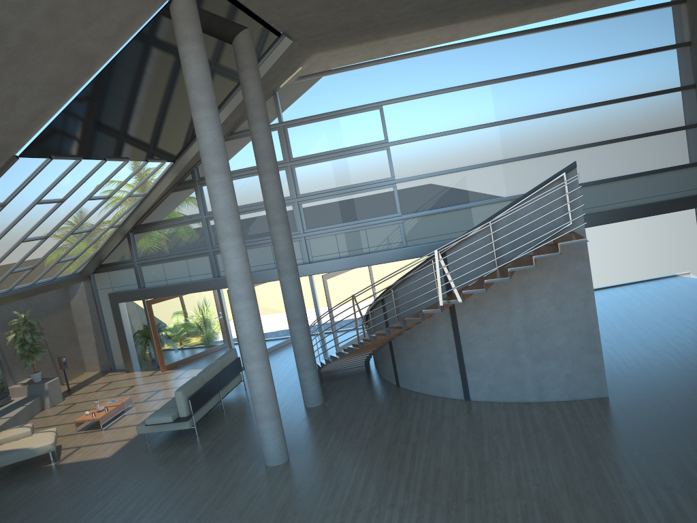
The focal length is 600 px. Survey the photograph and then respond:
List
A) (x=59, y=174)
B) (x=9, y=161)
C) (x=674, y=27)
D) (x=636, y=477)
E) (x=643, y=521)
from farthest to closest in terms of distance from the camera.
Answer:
1. (x=674, y=27)
2. (x=59, y=174)
3. (x=9, y=161)
4. (x=636, y=477)
5. (x=643, y=521)

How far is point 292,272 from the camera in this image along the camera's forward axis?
11.0 m

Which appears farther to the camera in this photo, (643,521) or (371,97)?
(371,97)

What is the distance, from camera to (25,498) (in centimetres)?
953

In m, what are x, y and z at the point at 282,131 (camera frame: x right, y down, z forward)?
(-1.61, -3.17, 14.68)

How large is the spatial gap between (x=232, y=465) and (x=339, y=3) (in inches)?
317

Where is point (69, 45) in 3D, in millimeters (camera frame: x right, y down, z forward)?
(-3554, -2756, 7696)

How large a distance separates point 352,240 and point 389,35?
4.81m

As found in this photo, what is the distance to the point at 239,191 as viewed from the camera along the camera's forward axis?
15215mm

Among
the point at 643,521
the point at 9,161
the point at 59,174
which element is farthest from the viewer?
the point at 59,174

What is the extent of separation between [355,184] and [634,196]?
6.61 m

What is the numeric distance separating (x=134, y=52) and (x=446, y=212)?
8.12 m

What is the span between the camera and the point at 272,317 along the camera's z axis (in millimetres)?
16332

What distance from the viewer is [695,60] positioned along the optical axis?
1375cm

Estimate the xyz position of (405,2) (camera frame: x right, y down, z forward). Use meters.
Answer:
(1.07, -4.90, 11.42)

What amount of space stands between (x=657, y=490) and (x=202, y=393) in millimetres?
7663

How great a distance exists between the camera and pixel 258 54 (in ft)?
39.1

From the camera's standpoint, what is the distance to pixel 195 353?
1702 cm

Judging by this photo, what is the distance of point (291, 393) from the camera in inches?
485

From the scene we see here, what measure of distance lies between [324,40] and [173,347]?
8988mm

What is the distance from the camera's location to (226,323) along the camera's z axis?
1582 centimetres

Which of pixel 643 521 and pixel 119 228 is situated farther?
pixel 119 228

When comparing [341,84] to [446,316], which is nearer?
[446,316]
